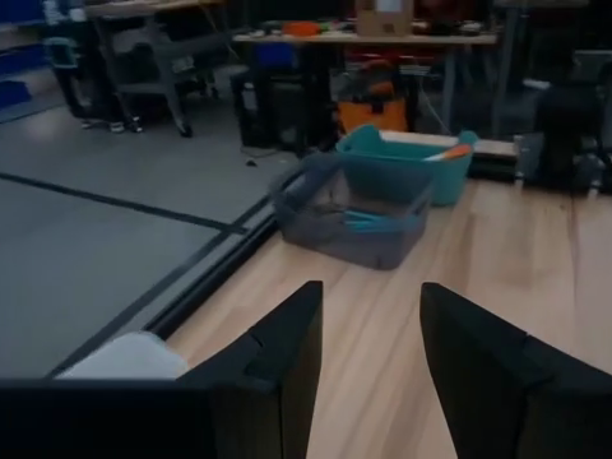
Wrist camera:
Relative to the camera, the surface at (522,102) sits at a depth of 272.5 centimeters.
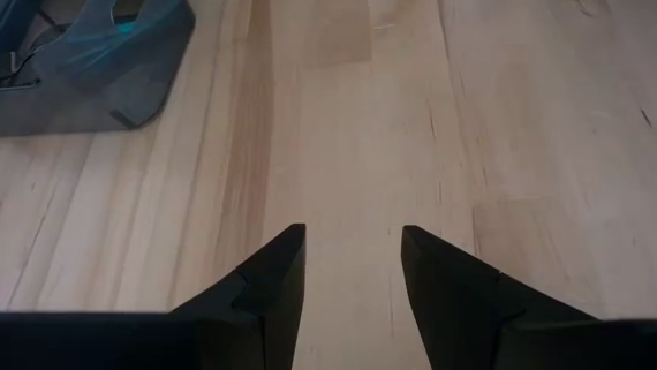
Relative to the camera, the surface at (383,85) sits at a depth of 22.9 centimeters.
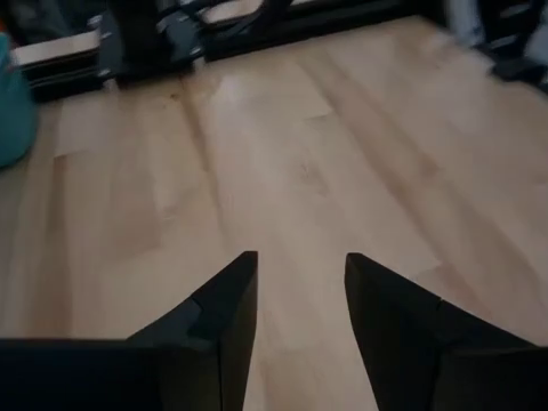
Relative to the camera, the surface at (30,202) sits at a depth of 32.1 centimeters.
